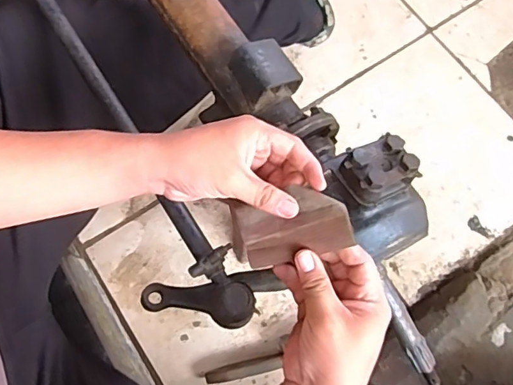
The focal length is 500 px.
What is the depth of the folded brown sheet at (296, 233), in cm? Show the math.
Edge pixels: (232, 240), (347, 212)
Physical size ≈ 10.4 cm
Size in pixels = √((347 - 232)² + (240 - 212)²) = 118 px
Distance from the camera = focal length · physical size / size in pixels = 500 · 10.4 / 118 = 44.1 cm
